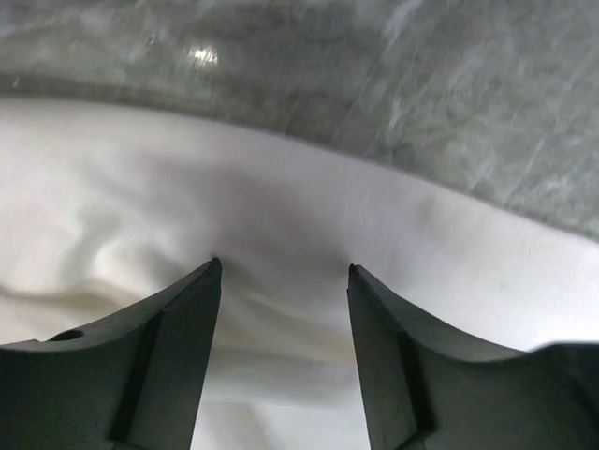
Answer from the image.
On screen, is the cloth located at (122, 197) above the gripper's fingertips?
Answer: Yes
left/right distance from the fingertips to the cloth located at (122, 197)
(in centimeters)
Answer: Left by 5.7 centimeters
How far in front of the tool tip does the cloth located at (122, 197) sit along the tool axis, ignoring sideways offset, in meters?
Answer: 0.009 meters
